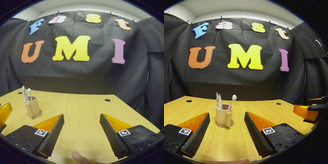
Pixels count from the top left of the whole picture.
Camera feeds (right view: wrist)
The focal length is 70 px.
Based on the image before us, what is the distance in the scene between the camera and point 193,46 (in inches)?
21.32

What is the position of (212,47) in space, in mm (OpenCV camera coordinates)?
(-313, -407, 596)

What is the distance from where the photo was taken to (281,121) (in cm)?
32.1

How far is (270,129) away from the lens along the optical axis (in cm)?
7.6

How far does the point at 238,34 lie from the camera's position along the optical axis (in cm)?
66.2

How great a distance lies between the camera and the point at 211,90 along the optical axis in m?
0.596

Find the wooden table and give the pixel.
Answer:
(231,145)

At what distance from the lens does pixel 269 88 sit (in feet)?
2.385

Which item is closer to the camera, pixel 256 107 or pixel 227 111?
pixel 227 111

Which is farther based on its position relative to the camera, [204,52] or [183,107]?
[204,52]

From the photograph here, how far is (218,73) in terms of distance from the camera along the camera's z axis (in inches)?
23.79

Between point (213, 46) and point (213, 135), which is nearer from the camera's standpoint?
point (213, 135)

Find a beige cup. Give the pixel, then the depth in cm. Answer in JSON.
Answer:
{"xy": [223, 115], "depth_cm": 25.7}

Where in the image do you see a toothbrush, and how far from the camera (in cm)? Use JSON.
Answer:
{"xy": [234, 98], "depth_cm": 25.5}

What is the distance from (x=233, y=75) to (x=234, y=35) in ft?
1.716

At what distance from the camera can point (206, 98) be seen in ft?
1.945

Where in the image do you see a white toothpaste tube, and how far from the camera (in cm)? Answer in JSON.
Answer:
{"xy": [219, 101], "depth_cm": 26.3}

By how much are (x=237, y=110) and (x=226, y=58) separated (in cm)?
51.0

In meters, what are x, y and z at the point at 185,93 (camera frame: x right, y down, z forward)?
(-0.590, 0.128, 0.531)

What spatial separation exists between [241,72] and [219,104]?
444 millimetres

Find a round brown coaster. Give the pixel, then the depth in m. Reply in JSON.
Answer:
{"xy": [224, 125], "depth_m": 0.261}

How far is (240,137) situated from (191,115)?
28.4cm
